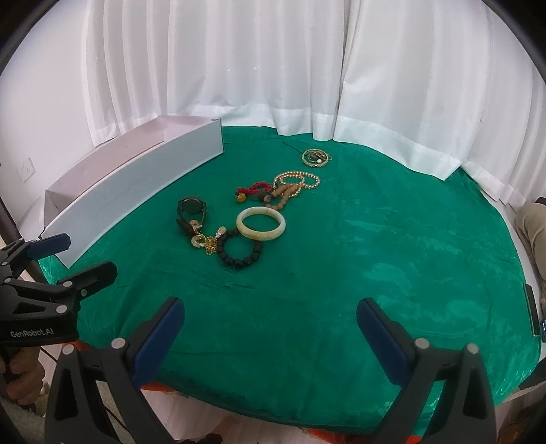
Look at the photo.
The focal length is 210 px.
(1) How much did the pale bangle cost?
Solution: Can't tell from the photo.
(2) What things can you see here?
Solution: Bracelets, a bangle, beads, a watch, a white box, green cloth, curtains, black gripper parts
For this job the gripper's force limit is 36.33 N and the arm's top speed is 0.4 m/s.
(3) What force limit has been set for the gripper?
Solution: The gripper's force limit is 36.33 N.
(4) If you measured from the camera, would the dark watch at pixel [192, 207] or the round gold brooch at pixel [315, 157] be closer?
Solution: The dark watch
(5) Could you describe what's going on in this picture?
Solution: A fisheye view shows several pieces of jewellery spread over a green cloth, with black gripper parts around the edges and white curtains behind.
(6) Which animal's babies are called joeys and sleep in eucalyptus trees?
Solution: Koalas have babies called joeys and live in eucalyptus trees.
